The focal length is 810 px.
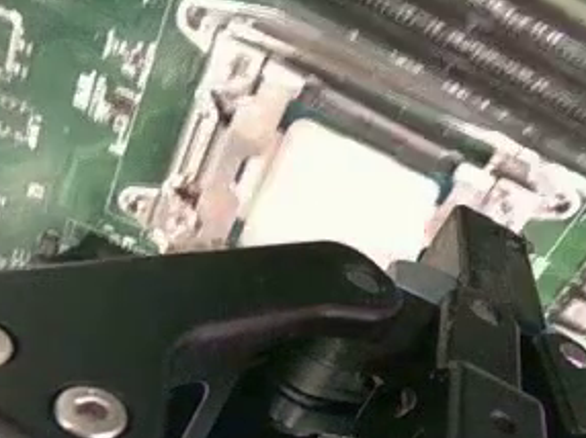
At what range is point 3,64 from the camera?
21.2cm

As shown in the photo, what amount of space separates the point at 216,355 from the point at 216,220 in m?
0.12

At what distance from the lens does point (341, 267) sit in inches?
4.41

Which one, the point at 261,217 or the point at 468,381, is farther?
the point at 261,217

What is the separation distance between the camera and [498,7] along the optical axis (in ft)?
0.56

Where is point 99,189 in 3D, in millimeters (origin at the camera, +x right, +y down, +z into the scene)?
(-50, -7, 226)

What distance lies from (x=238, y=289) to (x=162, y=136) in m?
0.12

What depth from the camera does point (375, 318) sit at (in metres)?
0.11

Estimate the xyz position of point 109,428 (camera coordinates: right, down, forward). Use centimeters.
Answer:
(-1.6, 1.8, 7.2)

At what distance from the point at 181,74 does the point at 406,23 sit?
0.184ft

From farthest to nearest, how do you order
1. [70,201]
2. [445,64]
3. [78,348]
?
1. [70,201]
2. [445,64]
3. [78,348]

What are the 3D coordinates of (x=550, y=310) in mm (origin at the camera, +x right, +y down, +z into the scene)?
(70, 25, 212)

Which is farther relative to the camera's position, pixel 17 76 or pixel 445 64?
pixel 17 76

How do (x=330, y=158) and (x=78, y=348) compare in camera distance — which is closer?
(x=78, y=348)

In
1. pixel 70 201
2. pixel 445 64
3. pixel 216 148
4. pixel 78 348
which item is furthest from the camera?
pixel 70 201

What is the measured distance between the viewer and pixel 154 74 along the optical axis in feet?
0.67

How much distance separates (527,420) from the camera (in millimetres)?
89

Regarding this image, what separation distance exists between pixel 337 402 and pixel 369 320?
0.01m

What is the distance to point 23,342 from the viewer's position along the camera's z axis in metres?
0.08

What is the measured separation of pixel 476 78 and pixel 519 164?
0.02m

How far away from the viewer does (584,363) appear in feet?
0.39

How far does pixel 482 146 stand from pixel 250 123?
0.05 metres

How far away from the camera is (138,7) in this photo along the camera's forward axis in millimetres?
195
